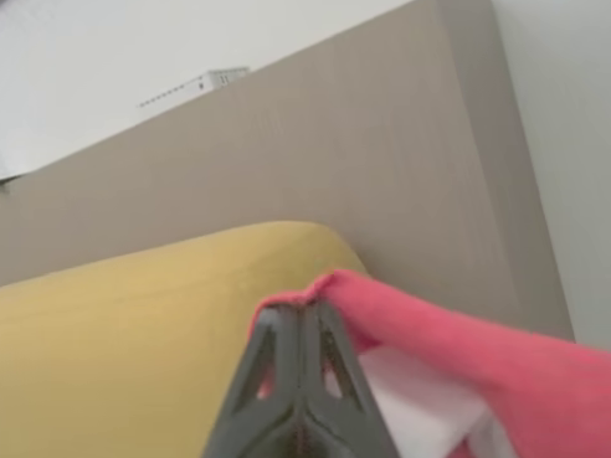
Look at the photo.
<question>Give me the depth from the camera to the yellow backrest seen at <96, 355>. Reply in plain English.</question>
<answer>It's about 809 mm away.</answer>
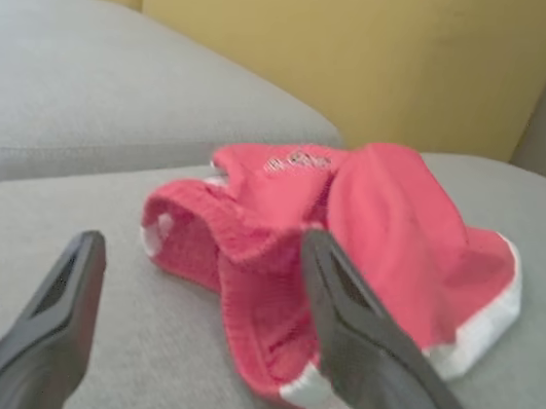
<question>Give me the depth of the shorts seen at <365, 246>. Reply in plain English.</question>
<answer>It's about 263 mm away.</answer>
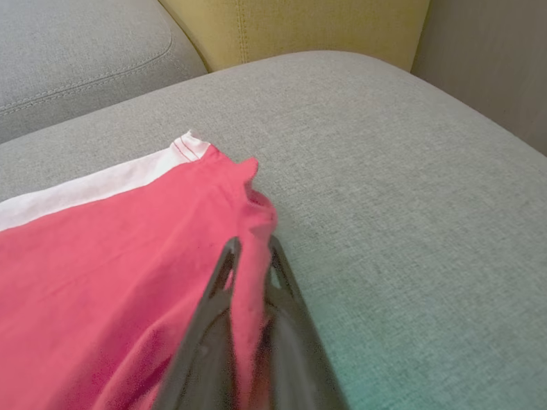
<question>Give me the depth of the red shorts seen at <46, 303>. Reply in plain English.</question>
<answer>It's about 131 mm away.</answer>
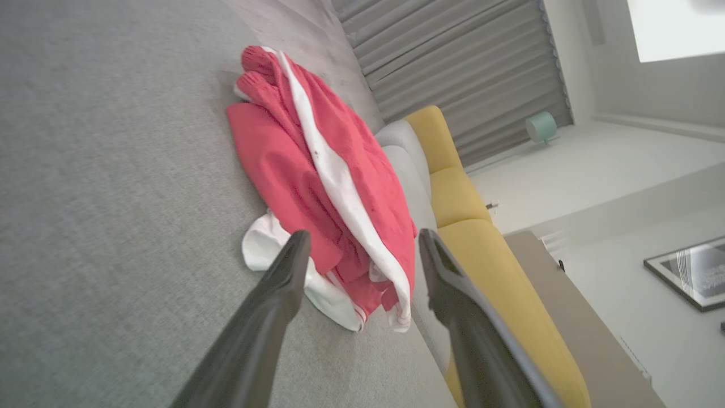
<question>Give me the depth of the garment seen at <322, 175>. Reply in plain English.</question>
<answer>It's about 228 mm away.</answer>
